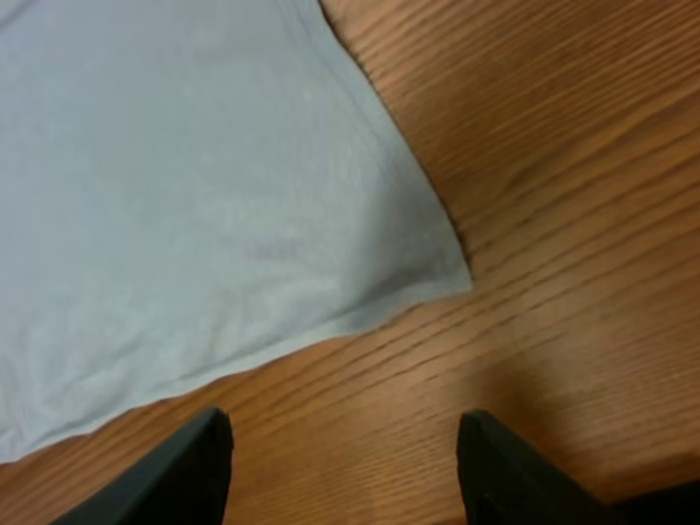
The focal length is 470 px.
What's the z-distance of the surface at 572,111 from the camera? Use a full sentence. Looking through the camera, the surface at 572,111 is about 0.193 metres away.
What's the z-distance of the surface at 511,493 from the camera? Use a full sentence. Looking through the camera, the surface at 511,493 is about 0.068 metres away.
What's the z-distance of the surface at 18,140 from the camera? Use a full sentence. Looking through the camera, the surface at 18,140 is about 0.224 metres away.
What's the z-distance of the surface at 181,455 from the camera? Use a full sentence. Looking through the camera, the surface at 181,455 is about 0.070 metres away.
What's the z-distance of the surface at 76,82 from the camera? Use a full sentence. Looking through the camera, the surface at 76,82 is about 0.210 metres away.
